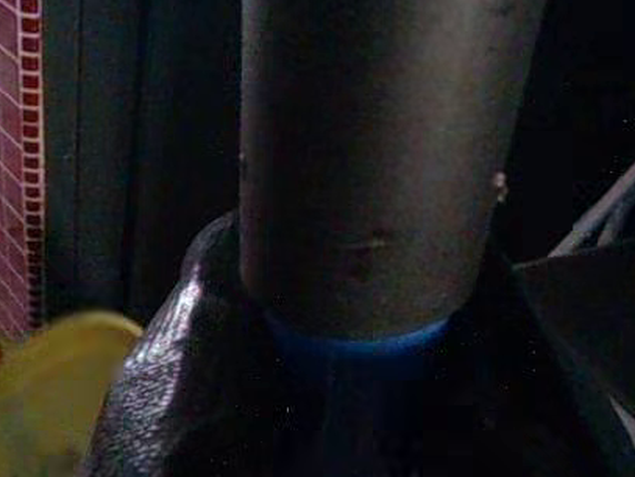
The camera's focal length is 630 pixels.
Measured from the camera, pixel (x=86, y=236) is 783 millimetres away.
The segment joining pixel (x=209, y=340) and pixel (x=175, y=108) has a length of 669 millimetres.
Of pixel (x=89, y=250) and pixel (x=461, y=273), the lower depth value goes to pixel (x=461, y=273).
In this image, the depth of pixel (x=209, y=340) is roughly 61 millimetres.
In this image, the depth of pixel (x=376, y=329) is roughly 61 millimetres.
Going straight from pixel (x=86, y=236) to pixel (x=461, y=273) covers 783 millimetres.
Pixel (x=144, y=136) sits 708 millimetres from the camera.
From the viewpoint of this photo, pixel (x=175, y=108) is 695 millimetres away.
